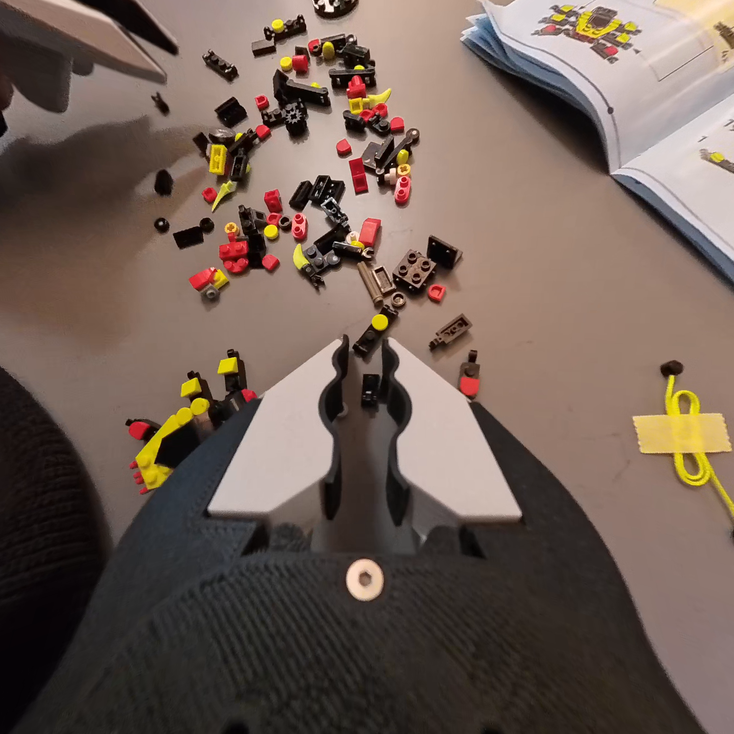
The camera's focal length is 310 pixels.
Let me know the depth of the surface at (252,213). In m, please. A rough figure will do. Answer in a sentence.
The surface at (252,213) has a depth from the camera of 0.18 meters.

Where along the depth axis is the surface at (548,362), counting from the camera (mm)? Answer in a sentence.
Seen from the camera, the surface at (548,362) lies at a depth of 145 millimeters.

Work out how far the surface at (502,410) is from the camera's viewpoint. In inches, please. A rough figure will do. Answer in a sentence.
In this image, the depth of the surface at (502,410) is roughly 6 inches.

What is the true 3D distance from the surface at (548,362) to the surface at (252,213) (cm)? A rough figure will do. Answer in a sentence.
The direct distance between the surface at (548,362) and the surface at (252,213) works out to 18 centimeters.

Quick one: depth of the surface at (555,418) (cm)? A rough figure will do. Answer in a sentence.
The camera is separated from the surface at (555,418) by 14 centimeters.

